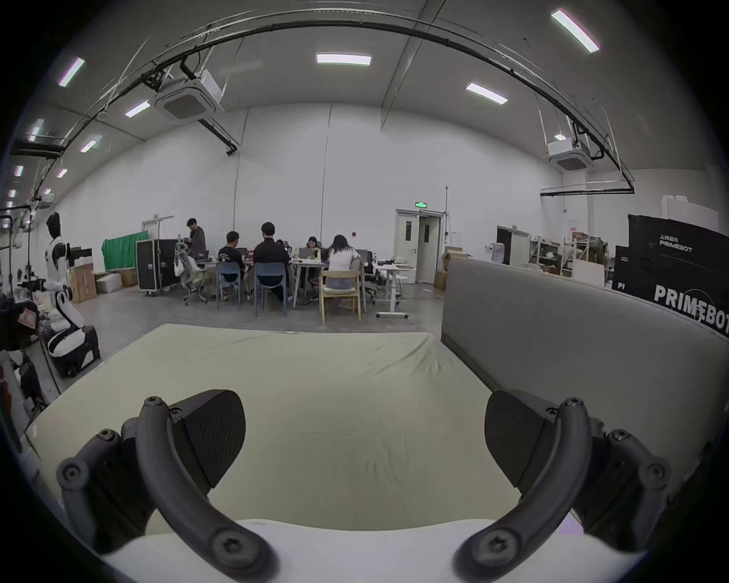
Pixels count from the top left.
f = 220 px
The range from the camera to the spot at <204, 179> is 4.79 metres.
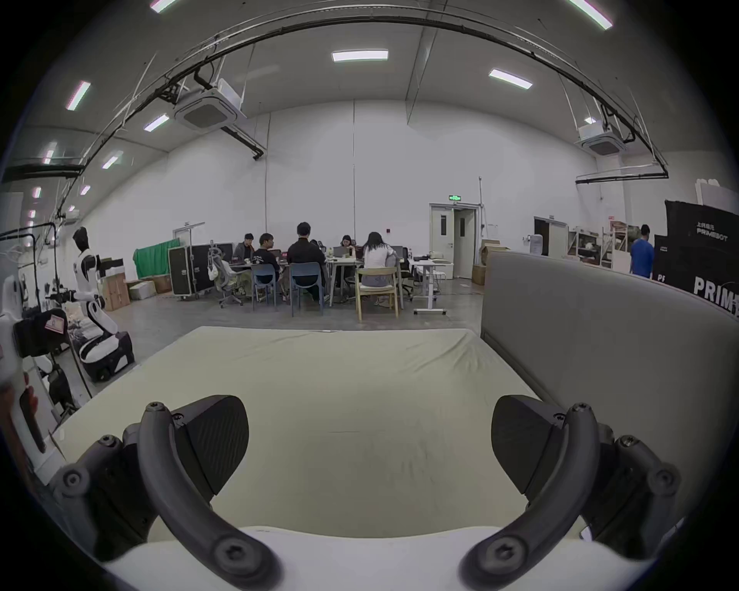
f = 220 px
The range from the camera to the spot at <249, 366> is 0.92 metres.
